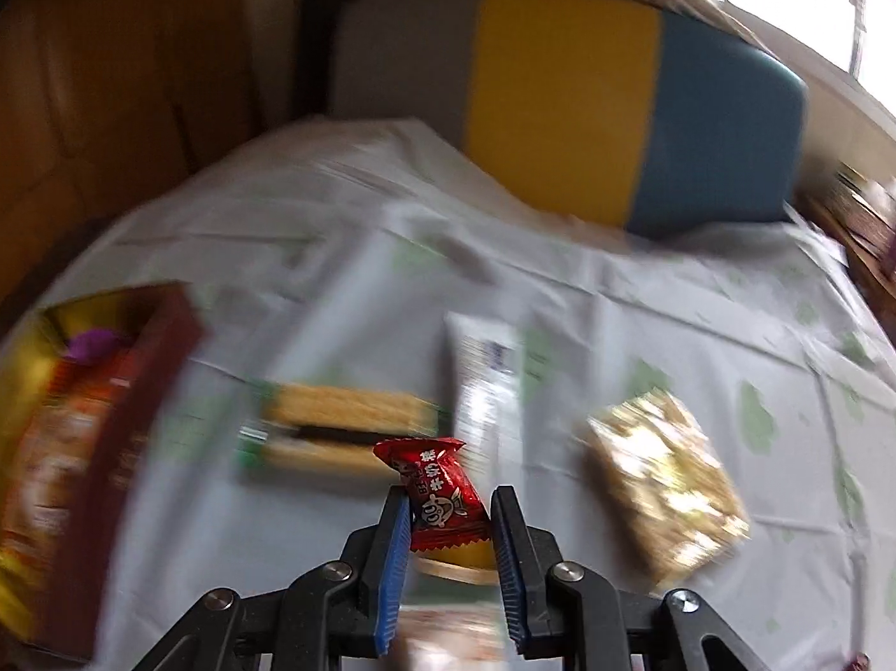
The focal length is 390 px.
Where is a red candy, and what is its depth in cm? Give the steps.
Location: (450, 515)
Edge pixels: (415, 438), (450, 546)
Span in the image = √((450 - 415)² + (546 - 438)²) = 114 px
Real span ≈ 3.4 cm
Distance from the camera = focal length · real span / span in the image = 390 · 3.4 / 114 = 11.6 cm
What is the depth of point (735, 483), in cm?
20.0
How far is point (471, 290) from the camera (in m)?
0.29
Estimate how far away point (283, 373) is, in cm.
22.7
